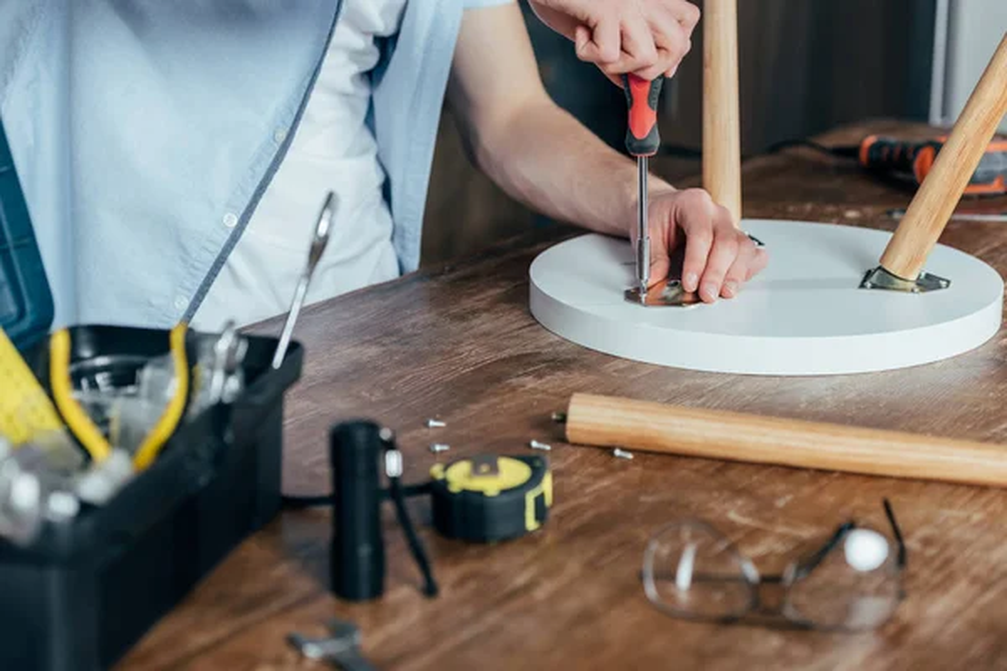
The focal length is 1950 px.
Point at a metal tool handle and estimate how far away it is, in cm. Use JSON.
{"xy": [307, 275], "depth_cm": 108.7}
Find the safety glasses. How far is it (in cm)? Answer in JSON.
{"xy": [804, 584], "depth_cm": 101.0}
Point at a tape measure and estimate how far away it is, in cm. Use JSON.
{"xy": [490, 497], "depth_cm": 103.8}
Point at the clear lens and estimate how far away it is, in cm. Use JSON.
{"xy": [848, 584], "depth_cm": 100.8}
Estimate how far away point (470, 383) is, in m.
1.300
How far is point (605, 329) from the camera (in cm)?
137.1
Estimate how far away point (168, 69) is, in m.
1.584
